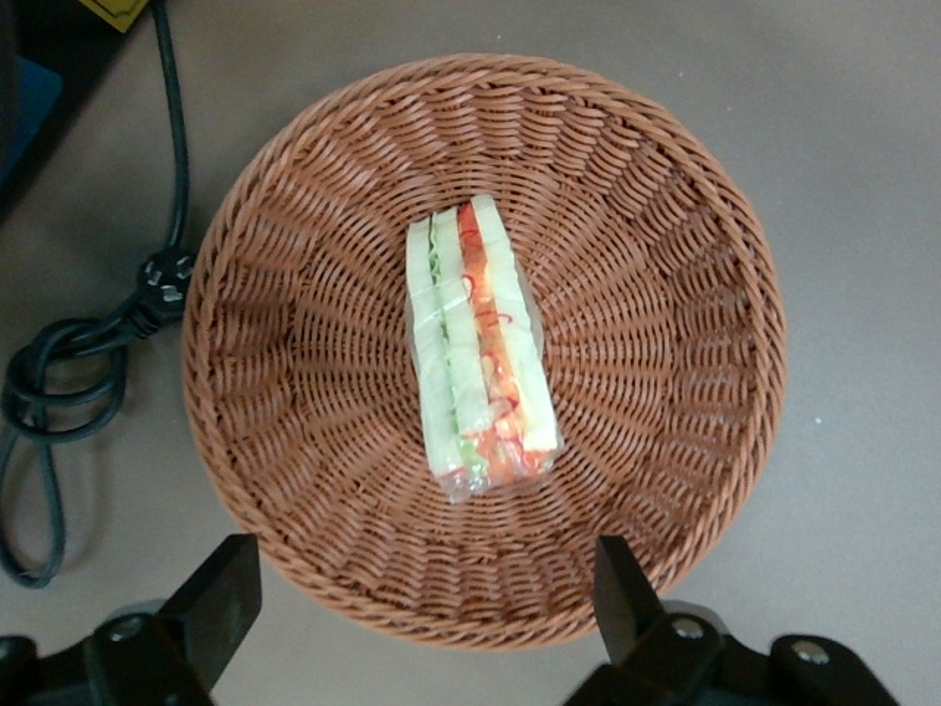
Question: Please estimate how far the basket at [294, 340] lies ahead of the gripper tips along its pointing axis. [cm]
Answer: 16.7

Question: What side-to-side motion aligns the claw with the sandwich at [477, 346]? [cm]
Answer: 1.4 to the right

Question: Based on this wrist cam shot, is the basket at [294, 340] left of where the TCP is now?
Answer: yes

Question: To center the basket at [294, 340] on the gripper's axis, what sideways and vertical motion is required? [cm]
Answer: 8.8 to the left, then 3.7 up

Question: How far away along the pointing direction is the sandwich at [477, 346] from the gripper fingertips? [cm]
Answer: 7.4

